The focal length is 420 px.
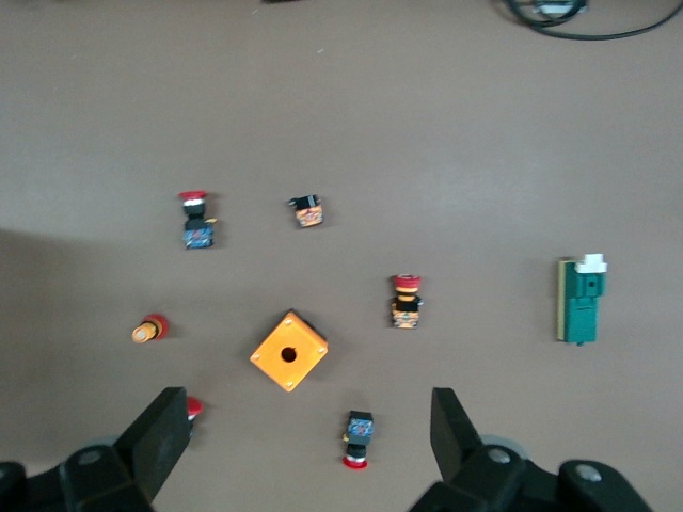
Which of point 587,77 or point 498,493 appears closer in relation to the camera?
point 498,493

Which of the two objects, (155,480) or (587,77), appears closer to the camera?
(155,480)

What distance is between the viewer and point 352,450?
61.0cm

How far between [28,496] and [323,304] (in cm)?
51.7

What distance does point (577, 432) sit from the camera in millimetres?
648

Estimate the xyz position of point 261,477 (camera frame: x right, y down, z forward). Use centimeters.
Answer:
(-12.7, 33.4, 63.3)

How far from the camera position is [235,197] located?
0.595 metres

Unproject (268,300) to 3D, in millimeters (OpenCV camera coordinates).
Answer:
(-112, 58, 609)

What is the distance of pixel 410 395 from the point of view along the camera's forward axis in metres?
0.631

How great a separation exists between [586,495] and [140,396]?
652mm

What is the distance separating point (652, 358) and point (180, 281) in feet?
2.406

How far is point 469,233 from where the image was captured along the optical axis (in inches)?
24.16

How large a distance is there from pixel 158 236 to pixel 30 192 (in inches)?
7.43

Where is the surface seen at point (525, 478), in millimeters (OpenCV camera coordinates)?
(44, 53, 101)

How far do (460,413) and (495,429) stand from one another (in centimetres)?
58.9

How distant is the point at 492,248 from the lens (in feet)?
2.024

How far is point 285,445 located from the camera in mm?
630

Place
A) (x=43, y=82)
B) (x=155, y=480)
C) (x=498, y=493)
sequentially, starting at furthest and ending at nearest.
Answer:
(x=43, y=82) → (x=155, y=480) → (x=498, y=493)

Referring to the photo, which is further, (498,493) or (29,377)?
(29,377)

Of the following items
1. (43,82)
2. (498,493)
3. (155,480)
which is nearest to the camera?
(498,493)

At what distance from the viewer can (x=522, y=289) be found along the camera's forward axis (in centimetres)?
62.4

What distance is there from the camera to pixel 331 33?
58.1 centimetres

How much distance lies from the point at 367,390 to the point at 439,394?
50.6cm
